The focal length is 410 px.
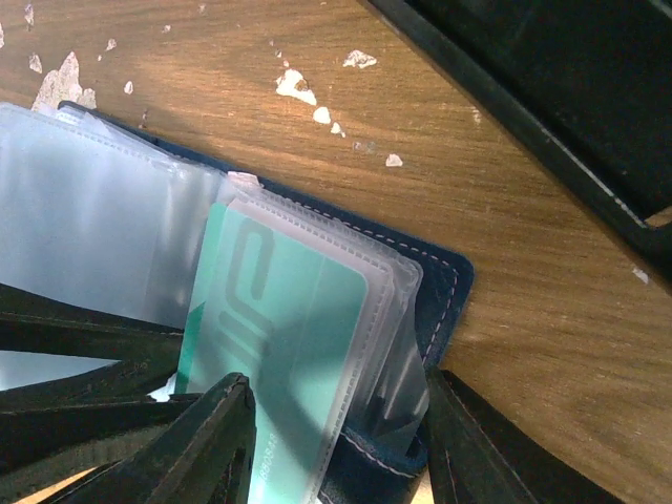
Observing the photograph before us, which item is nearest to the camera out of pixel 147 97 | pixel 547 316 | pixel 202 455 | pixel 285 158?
pixel 202 455

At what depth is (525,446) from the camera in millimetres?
61

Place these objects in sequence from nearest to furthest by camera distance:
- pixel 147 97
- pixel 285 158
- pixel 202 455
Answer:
pixel 202 455 < pixel 285 158 < pixel 147 97

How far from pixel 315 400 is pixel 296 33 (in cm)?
9.2

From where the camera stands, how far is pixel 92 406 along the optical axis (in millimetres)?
84

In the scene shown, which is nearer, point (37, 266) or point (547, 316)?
point (547, 316)

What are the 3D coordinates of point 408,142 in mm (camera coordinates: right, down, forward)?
(17, -26, 96)

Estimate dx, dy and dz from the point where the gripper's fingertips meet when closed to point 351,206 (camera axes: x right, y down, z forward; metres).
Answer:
(0.003, -0.045, 0.008)

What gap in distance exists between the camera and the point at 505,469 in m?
0.06

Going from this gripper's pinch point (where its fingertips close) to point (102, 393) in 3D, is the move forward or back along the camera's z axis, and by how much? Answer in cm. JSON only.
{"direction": "forward", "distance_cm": 2.0}

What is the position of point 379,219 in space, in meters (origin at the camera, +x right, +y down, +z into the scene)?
(0.010, -0.008, 0.101)

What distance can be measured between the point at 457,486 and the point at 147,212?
108mm

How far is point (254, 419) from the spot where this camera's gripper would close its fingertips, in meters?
0.02

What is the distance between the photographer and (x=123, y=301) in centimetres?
13.0

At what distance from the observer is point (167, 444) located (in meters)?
0.06

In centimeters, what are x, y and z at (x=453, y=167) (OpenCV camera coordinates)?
(2.6, -1.9, 9.2)

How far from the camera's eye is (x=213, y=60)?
121 mm

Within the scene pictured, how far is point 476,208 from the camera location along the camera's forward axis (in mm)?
90

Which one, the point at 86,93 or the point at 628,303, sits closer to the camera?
the point at 628,303

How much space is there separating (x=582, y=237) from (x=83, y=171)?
0.458ft

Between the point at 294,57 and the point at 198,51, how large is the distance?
0.115ft

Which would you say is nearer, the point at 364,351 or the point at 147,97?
the point at 364,351

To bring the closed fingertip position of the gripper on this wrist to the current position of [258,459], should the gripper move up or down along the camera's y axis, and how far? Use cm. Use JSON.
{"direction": "down", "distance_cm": 1.8}

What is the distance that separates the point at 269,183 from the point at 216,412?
6.3cm

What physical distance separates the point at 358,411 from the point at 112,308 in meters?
0.09

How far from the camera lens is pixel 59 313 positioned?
10.3cm

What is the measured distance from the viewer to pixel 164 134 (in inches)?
5.22
